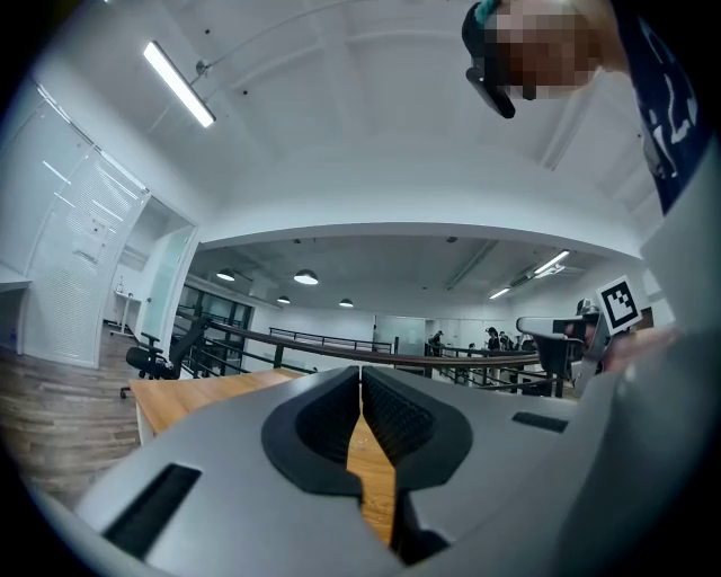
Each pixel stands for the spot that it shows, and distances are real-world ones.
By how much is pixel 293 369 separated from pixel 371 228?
4.918 ft

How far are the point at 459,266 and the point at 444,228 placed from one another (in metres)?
4.104

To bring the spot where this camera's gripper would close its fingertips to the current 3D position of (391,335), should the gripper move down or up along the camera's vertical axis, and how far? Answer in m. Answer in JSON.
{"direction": "down", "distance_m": 1.993}

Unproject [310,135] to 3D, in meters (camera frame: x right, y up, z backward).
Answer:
(-0.725, 2.260, -2.029)

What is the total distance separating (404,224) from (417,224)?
115 mm

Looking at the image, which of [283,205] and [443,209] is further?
[283,205]

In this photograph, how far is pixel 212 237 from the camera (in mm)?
2127

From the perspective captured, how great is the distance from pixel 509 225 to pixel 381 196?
1.317 m

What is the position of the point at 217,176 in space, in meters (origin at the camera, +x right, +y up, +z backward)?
(-2.473, 1.924, -2.180)

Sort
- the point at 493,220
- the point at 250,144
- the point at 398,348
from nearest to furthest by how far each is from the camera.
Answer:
the point at 493,220 → the point at 250,144 → the point at 398,348

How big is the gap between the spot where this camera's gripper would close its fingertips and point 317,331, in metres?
7.263

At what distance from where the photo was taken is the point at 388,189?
167.3cm

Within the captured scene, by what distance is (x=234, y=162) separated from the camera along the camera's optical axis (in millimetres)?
2226

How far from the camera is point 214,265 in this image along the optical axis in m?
4.449

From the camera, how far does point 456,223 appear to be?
137.8 centimetres

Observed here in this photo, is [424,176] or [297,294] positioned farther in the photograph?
[297,294]

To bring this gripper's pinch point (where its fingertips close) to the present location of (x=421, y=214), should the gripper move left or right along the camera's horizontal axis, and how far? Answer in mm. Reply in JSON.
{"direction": "right", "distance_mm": 586}

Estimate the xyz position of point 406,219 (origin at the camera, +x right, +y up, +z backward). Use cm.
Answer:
(44.1, 61.5, -149.0)

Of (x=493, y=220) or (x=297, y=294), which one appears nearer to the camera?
(x=493, y=220)

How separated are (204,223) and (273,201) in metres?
1.413

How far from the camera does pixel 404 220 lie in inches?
58.66

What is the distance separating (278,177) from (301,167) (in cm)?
39.2

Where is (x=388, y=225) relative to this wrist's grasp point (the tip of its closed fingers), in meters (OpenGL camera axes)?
(0.273, 0.620, -1.447)

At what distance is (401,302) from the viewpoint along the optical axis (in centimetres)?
663.9

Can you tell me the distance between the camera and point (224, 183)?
2344 mm

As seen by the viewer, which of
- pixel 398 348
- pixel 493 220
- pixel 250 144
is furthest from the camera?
pixel 398 348

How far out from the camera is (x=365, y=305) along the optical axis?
681.9cm
